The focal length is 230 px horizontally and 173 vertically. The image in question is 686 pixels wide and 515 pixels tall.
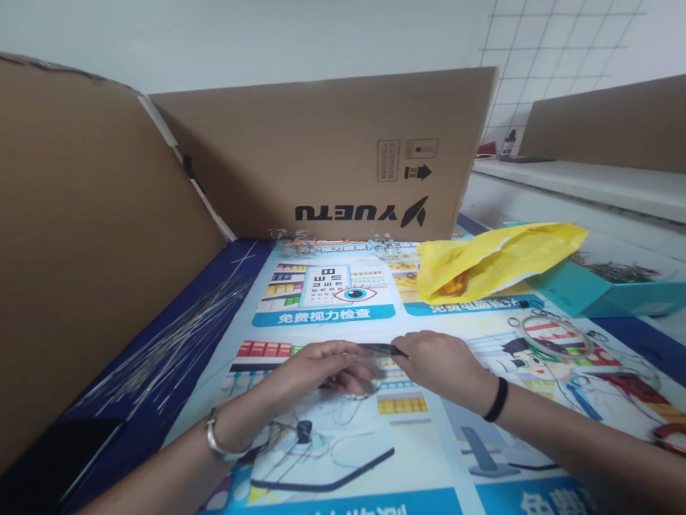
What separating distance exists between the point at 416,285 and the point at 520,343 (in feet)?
0.654

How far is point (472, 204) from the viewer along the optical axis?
0.904 metres

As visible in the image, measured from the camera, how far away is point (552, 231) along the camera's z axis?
35.7 cm

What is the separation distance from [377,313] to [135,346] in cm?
39.7

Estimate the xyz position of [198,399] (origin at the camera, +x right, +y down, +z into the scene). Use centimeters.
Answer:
(-17.8, 23.4, 29.6)

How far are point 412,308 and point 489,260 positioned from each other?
0.651 ft

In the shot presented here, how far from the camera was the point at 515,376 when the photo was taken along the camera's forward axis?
0.278 m

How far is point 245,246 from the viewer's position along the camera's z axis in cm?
71.2

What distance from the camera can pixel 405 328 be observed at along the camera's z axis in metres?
0.367

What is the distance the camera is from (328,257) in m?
0.601

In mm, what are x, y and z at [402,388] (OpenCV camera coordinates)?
(75, 219, 282)

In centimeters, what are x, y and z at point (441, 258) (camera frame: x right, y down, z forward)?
(21.3, 0.4, 47.6)

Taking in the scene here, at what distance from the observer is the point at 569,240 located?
1.110 ft

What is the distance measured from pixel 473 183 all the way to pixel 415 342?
2.936 ft

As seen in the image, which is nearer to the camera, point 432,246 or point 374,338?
point 374,338

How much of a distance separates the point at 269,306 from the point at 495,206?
2.778ft

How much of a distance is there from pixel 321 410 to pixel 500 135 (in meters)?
1.356

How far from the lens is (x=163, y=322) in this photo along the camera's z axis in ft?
1.406

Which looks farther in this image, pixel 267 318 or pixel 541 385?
pixel 267 318

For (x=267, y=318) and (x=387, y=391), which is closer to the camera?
(x=387, y=391)

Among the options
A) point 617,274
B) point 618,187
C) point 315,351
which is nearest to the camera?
point 315,351

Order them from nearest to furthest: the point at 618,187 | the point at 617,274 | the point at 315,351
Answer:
the point at 315,351 < the point at 617,274 < the point at 618,187

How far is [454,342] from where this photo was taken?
0.263m
